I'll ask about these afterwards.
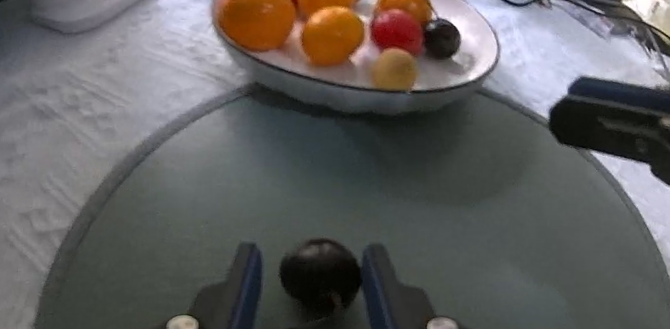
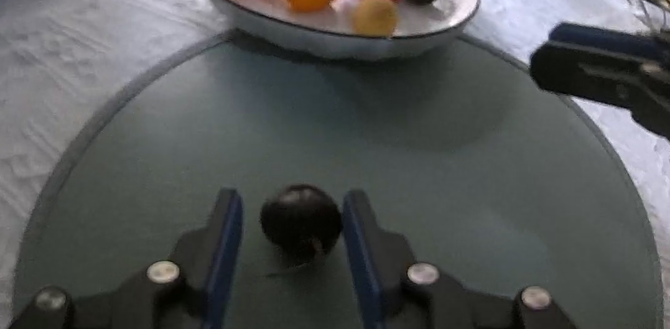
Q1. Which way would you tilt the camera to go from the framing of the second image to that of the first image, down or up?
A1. Up.

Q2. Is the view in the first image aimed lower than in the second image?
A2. No.

